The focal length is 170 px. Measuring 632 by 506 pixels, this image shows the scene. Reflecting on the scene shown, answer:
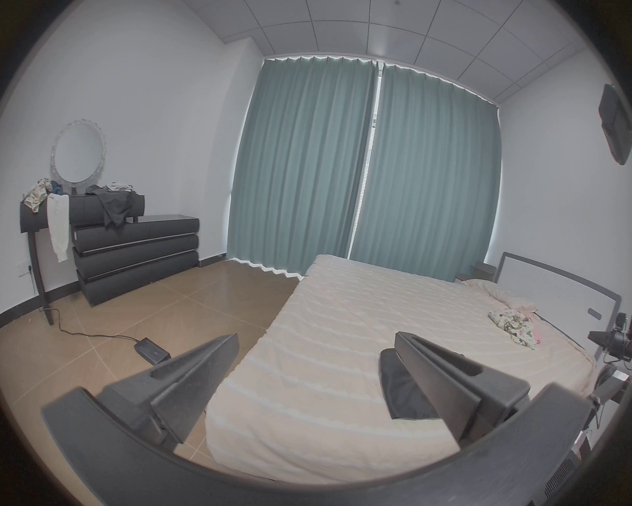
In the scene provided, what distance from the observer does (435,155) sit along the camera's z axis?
151.5 cm

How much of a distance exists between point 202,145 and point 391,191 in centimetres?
210.0

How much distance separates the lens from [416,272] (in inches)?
71.59

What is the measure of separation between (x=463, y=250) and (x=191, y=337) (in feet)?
9.031

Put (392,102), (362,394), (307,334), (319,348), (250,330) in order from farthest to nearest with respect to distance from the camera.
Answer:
(392,102)
(250,330)
(307,334)
(319,348)
(362,394)

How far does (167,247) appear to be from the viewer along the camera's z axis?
126.1 cm

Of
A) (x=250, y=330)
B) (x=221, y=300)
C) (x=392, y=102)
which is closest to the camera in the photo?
(x=250, y=330)

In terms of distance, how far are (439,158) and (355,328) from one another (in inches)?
81.73

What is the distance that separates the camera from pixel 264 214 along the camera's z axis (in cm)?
199.9

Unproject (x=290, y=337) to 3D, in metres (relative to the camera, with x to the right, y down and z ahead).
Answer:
(-0.070, 0.239, 0.453)

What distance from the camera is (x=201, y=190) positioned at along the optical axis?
1.539 meters

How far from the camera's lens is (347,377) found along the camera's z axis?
35.2 cm

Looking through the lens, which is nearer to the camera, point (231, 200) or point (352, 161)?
point (352, 161)

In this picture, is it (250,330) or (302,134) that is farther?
(302,134)

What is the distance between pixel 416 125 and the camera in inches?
58.25

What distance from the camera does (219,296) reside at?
130.9 centimetres

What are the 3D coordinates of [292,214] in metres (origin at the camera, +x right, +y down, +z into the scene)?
(-0.268, -0.457, 1.952)

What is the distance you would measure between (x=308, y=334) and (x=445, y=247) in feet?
6.544

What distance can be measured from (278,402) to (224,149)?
222.6cm

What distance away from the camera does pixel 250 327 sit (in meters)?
1.051

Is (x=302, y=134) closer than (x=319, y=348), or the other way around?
(x=319, y=348)

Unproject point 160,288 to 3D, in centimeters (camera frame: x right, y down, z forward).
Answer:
(-131.7, 29.9, 112.5)

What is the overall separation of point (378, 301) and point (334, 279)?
0.288 m
